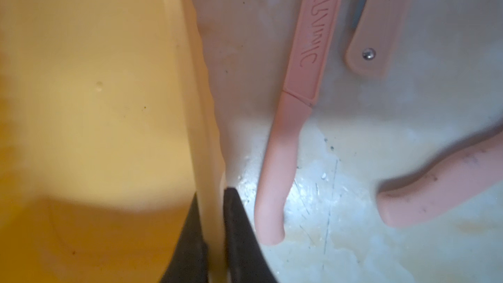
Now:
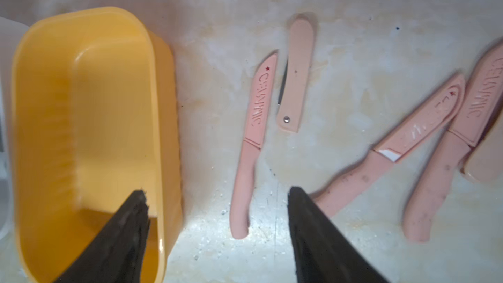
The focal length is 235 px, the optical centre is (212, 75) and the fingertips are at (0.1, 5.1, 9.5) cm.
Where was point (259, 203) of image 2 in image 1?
[303, 191]
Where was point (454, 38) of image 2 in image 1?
out of view
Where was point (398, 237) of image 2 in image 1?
out of view
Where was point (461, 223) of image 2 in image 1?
out of view
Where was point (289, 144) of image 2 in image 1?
[364, 99]
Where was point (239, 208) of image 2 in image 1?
[272, 201]
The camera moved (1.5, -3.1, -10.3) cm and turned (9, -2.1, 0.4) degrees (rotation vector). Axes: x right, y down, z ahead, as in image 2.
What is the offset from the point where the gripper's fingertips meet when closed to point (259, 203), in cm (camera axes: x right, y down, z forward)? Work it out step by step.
Match in image 1: (303, 191)
Lens distortion: small
With the camera's turn undone = (303, 191) rotated by (-9, 2.1, -0.4) degrees = (324, 243)
Parallax in x = 324 - 259 = 65 px
Pixels from centre = 324 - 212 = 112 px
Depth = (focal length × move right - pixels from centre × move ahead) / parallax = (235 × 1.5 - 112 × (-10.3)) / 65 = (352.5 - (-1153.6)) / 65 = 1506.1 / 65 = 23.2 cm
Right of the camera ≈ 4.7 cm
Down from the camera ≈ 11.9 cm
Offset = (right, down, depth) - fingertips = (4.7, 11.9, 23.2) - (0.1, 5.1, 9.5) = (4.6, 6.8, 13.7) cm
Between the fingers? no
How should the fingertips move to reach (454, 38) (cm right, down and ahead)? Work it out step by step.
Match in image 1: out of view, so can't triangulate
Estimated depth ≈ 19.6 cm
Right of the camera ≈ 20.2 cm
Down from the camera ≈ -2.9 cm
Offset = (right, down, depth) - fingertips = (20.2, -2.9, 19.6) - (0.1, 5.1, 9.5) = (20.1, -8.0, 10.1) cm
Between the fingers? no
